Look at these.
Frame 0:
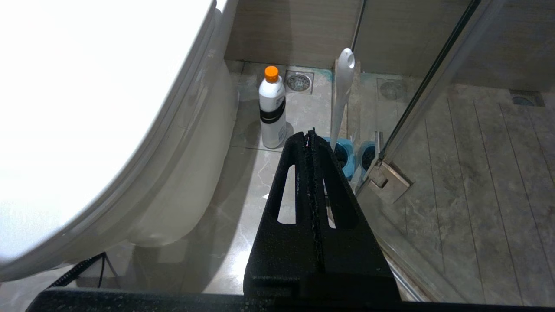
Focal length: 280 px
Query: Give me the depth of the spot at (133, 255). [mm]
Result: 700
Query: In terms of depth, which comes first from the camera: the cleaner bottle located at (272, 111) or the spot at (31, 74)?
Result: spot at (31, 74)
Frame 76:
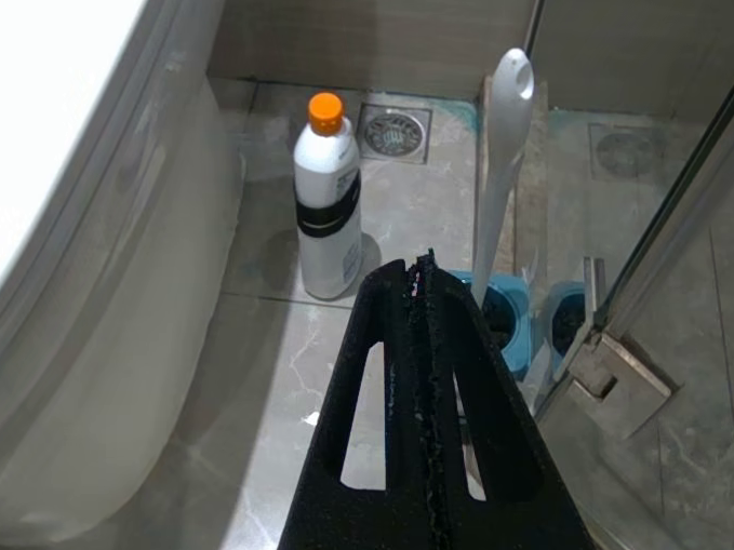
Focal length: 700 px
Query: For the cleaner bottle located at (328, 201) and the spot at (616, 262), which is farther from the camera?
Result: cleaner bottle located at (328, 201)
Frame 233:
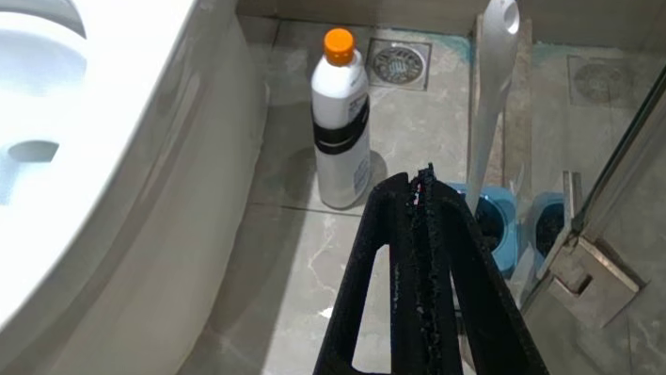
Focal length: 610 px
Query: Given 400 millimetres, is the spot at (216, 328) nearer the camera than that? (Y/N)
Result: N
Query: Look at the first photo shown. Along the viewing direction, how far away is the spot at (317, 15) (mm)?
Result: 819
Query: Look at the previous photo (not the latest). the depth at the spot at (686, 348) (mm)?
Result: 383
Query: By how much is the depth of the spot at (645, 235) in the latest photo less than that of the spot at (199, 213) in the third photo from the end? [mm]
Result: 356
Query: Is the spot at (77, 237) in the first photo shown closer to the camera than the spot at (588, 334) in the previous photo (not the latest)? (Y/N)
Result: Y
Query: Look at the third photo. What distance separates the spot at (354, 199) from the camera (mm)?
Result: 818
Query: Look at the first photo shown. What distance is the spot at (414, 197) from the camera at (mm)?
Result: 420
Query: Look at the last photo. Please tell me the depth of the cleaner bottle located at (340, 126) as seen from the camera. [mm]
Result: 691
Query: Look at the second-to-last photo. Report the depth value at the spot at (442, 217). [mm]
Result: 912
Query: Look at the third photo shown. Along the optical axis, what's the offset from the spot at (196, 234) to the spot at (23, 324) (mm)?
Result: -345
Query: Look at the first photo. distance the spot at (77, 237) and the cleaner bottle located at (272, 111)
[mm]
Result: 478
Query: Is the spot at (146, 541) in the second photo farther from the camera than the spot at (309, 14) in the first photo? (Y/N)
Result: N
